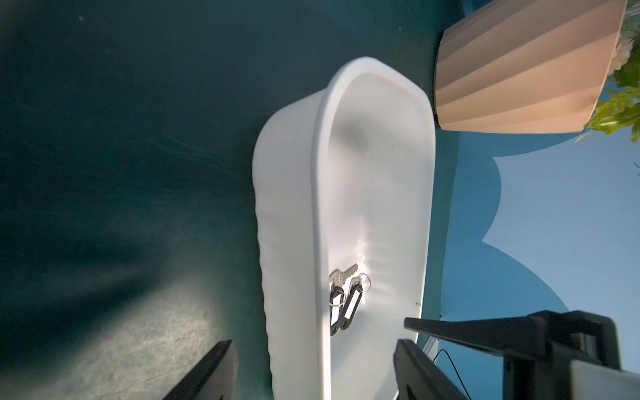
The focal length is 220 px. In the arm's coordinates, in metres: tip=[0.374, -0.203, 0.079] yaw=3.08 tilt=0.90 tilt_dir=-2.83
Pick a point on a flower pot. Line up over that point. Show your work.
Flower pot: at (525, 56)
Spot straight below the gripper: (310, 333)
Gap right in the picture ≈ 0.319 m
Gap up in the picture ≈ 0.188 m
Picture right, in the arm's axes = (cos(yaw), sin(yaw)) = (cos(3.08), sin(3.08)) = (-0.998, 0.062)
Picture up, in the arm's axes = (-sin(yaw), cos(yaw)) = (-0.062, -0.998)
Move = gap right × picture right + gap up × picture up = 0.319 × (-0.998, 0.062) + 0.188 × (-0.062, -0.998) = (-0.330, -0.168) m
New position = tip + move = (0.374, -0.203) + (-0.330, -0.168) = (0.044, -0.371) m
Length of the move = √((-0.330)² + (-0.168)²) = 0.370 m
Lined up before moving (within 0.02 m)? 0.370 ≥ 0.02, so no
